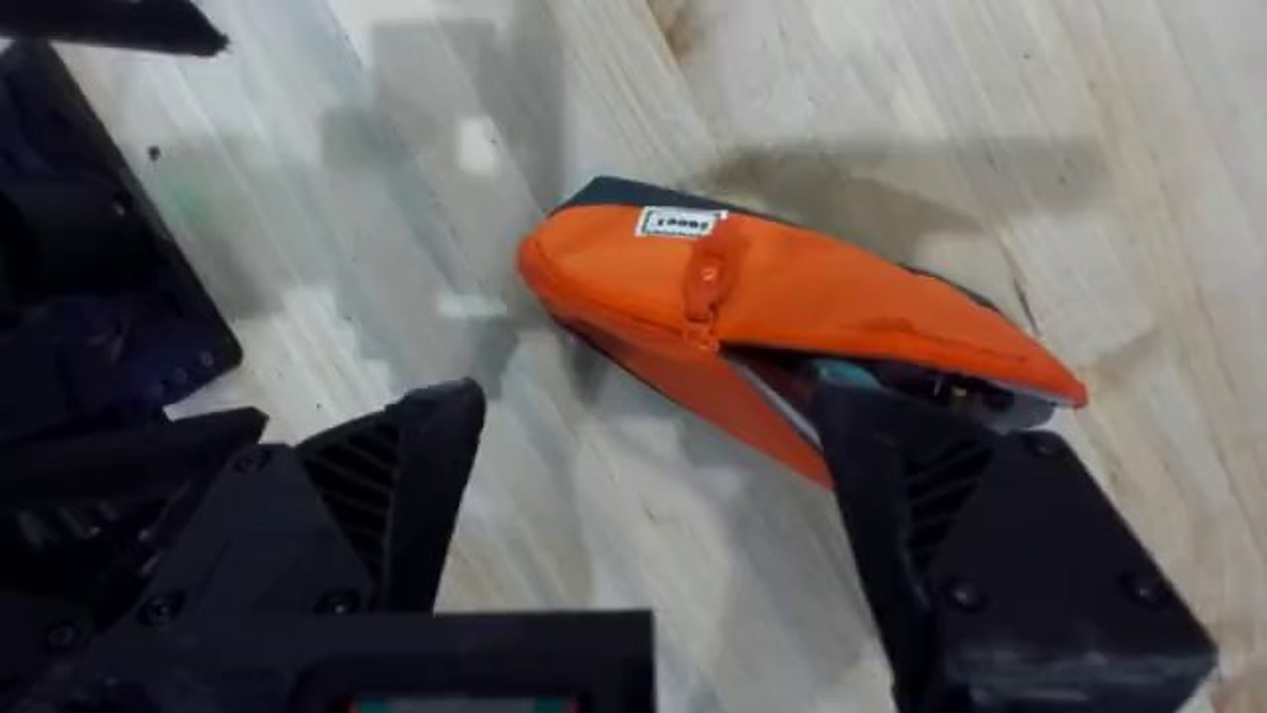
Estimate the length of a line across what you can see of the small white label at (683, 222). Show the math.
True span ≈ 3.3 cm
Edge pixels: (641, 220), (716, 225)
Span in pixels = sqrt((716 - 641)^2 + (225 - 220)^2) = 75 px
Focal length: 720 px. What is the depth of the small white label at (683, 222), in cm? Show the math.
Distance = focal length * true span / span in pixels = 720 * 3.3 / 75 = 31.7 cm
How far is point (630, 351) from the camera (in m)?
0.30
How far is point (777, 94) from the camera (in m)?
0.33
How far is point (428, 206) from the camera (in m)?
0.37
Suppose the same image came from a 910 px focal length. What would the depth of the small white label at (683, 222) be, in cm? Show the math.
Distance = focal length * true span / span in pixels = 910 * 3.3 / 75 = 40.0 cm
